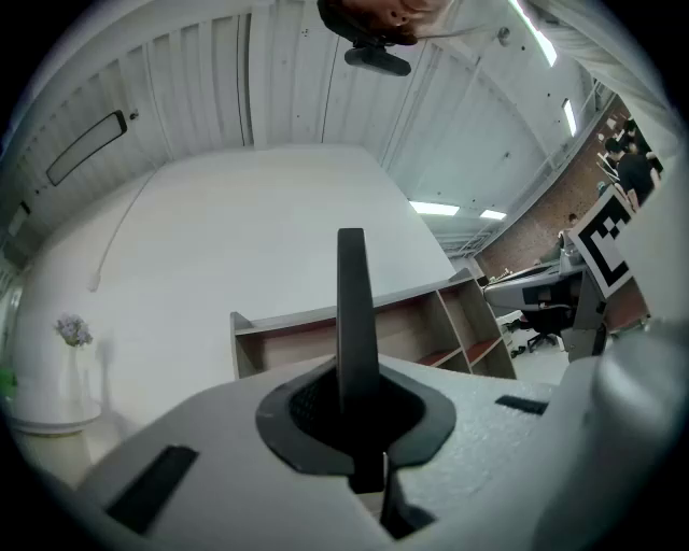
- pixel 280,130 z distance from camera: 115.6 cm
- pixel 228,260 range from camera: 56.5 cm
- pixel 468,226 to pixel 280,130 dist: 491.0 cm
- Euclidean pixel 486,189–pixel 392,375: 448.8 cm
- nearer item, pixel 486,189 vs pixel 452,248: pixel 486,189
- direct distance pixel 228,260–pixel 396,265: 72.2 cm
